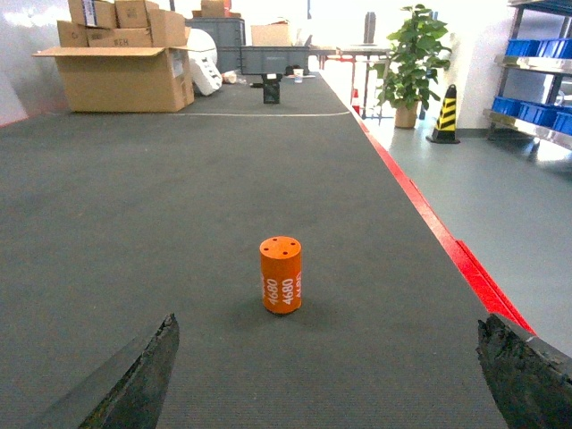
the cap est. width - 44 mm.
the cap longest dimension - 87 mm.
